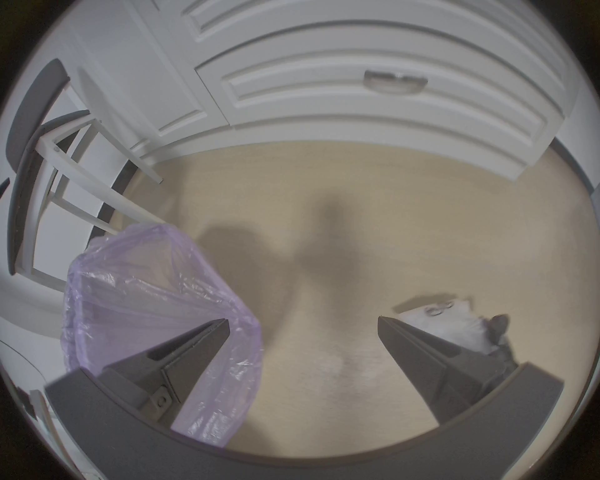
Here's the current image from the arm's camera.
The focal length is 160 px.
| depth to the point at x=312, y=309 | 24.5 cm |
| the point at x=373, y=369 depth beyond the point at x=427, y=360 | 14.1 cm |
| depth reading for the point at x=317, y=195 | 31.9 cm |
| nearer of the point at x=202, y=157 and the point at x=203, y=198 | the point at x=203, y=198 |
| the point at x=356, y=247 depth estimate | 26.3 cm |
